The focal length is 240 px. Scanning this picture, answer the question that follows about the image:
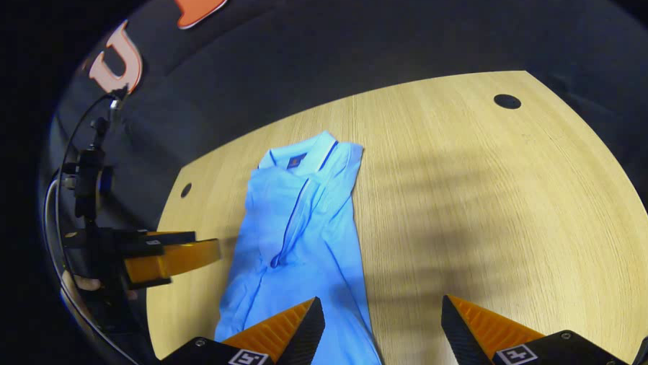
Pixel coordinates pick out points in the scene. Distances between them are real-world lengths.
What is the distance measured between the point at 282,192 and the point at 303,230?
94 mm

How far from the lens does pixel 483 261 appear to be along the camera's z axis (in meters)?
0.188

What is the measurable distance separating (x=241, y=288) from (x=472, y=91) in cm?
57.7

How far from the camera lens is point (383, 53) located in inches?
15.34

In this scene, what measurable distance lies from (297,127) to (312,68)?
0.515ft

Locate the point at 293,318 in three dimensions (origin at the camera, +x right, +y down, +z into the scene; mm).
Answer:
(-23, 87, 112)

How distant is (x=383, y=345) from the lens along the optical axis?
17.9 centimetres

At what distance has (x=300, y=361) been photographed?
8.2 centimetres

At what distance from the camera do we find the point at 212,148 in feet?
2.192

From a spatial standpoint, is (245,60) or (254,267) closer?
(254,267)

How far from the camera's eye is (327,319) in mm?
222

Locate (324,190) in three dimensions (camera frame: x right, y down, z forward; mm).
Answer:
(1, 14, 348)

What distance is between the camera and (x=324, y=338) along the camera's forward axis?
0.208 meters

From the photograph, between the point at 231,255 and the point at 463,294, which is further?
the point at 231,255

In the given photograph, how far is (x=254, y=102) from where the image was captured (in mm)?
514

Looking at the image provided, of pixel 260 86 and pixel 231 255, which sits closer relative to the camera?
pixel 231 255

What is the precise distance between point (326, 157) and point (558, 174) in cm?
36.9
